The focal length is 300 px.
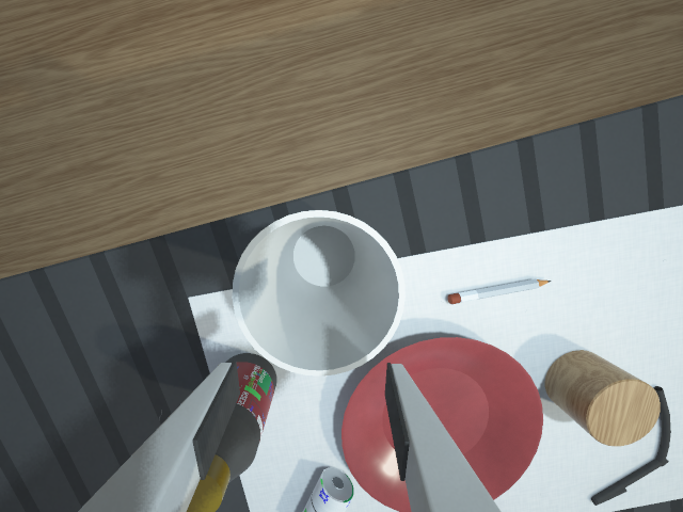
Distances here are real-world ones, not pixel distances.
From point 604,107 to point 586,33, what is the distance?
25.0cm

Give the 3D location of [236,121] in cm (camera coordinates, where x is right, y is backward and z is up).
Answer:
(-35.6, -101.1, 45.7)

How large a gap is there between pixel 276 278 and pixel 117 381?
19.5 centimetres

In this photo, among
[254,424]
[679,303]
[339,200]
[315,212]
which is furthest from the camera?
[679,303]

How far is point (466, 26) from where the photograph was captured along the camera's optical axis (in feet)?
3.233

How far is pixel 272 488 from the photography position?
11.38 inches

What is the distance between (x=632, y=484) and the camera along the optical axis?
0.304 metres

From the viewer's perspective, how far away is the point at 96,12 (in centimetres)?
94.0

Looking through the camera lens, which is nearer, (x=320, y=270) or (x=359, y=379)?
(x=320, y=270)

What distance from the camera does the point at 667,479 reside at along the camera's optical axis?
30.4 centimetres

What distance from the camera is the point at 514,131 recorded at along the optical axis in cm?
105.0

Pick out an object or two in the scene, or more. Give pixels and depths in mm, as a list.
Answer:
- cup (318, 292): 237 mm
- plate (465, 404): 276 mm
- bottle (238, 431): 187 mm
- pencil (495, 290): 253 mm
- cylinder (602, 398): 230 mm
- battery (331, 492): 261 mm

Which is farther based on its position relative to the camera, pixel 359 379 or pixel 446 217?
pixel 359 379

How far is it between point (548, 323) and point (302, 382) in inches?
8.97

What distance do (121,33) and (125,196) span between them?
1.685 feet

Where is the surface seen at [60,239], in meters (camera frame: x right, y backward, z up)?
(-0.997, -1.059, 0.059)

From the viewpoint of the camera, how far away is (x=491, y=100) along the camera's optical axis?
3.377ft

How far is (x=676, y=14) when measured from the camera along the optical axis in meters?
1.002
